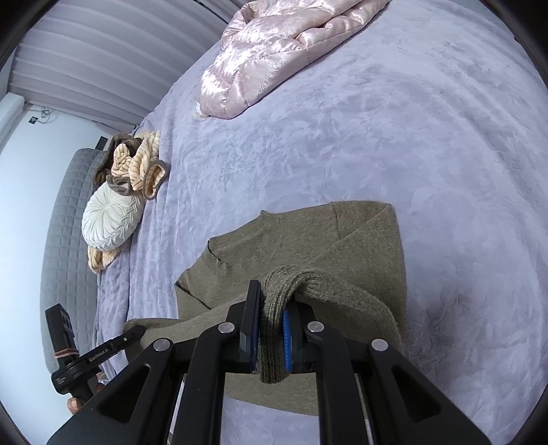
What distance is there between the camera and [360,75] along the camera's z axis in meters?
0.248

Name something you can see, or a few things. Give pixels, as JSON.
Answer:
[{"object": "headboard", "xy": [65, 239]}]

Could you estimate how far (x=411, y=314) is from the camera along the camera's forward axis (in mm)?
169

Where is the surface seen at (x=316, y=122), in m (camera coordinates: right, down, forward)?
(0.074, -0.172, 0.287)

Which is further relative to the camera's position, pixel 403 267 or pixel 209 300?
pixel 209 300

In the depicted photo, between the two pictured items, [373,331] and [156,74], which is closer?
[373,331]

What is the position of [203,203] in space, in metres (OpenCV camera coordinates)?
(-0.139, -0.064, 0.435)

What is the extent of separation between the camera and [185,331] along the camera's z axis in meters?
0.190

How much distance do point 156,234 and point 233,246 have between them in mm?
391

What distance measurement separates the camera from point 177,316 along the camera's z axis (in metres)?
0.422

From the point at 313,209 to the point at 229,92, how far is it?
0.369m

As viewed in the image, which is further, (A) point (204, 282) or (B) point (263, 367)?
(A) point (204, 282)

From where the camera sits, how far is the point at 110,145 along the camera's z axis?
756 millimetres

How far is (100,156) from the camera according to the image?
123.8cm

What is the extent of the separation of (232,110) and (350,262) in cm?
43.2

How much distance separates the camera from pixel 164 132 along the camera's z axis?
738 millimetres

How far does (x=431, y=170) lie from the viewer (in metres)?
0.178

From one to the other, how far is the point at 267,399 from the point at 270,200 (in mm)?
309
